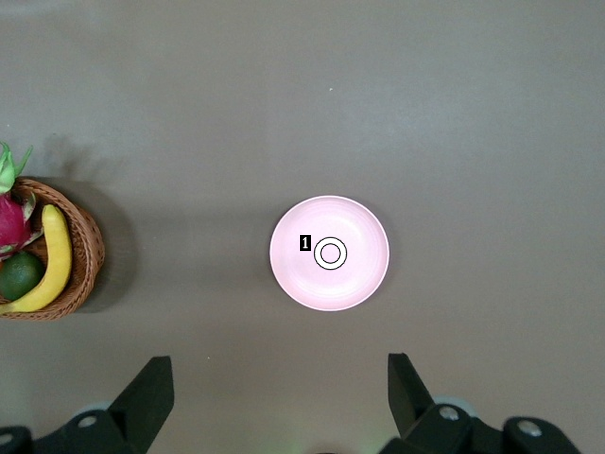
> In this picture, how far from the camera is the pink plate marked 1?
24.3 inches
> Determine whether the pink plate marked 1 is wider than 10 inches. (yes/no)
no
